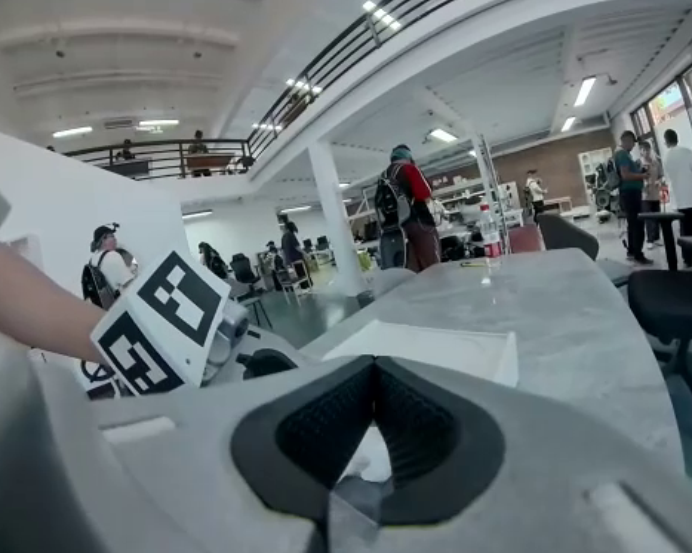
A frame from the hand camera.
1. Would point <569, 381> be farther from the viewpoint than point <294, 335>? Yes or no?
no
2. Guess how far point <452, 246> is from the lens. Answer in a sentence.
It's 2.33 meters away.
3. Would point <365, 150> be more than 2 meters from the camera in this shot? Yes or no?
yes
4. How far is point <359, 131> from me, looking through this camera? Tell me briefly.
3.40 meters from the camera.
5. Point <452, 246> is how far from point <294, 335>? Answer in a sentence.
I get 2.11 meters.
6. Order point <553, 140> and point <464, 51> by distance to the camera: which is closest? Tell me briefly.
Point <464, 51>, it seems.
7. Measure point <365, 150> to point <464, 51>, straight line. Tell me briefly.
Around 3.13 meters.
